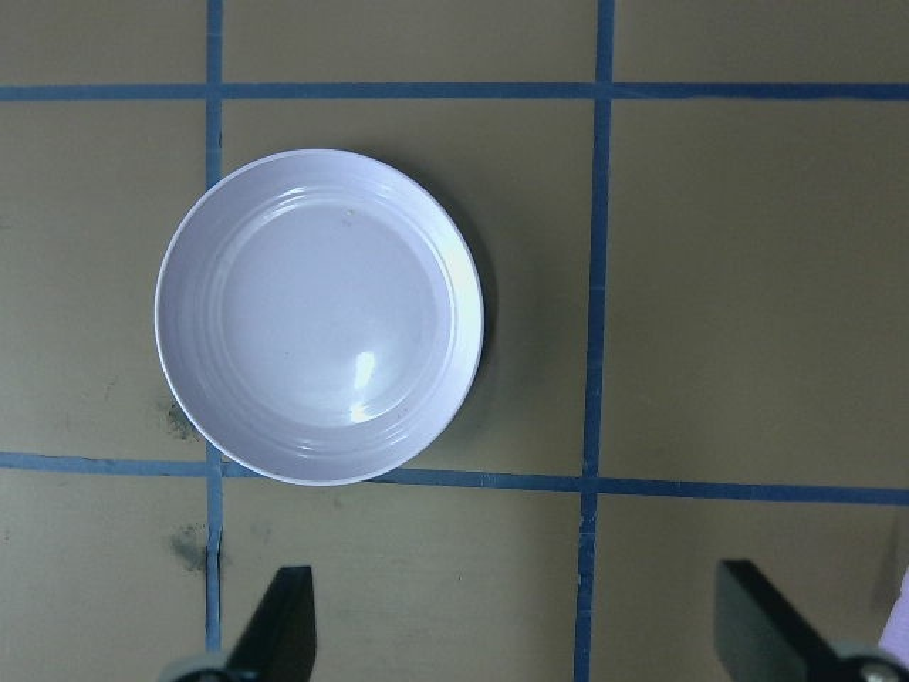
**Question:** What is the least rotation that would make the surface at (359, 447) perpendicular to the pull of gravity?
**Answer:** 37°.

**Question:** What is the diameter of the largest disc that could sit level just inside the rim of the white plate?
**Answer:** 19.1 centimetres.

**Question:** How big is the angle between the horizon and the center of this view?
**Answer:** 83°.

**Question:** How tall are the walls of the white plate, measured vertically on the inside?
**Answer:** 2.2 centimetres.

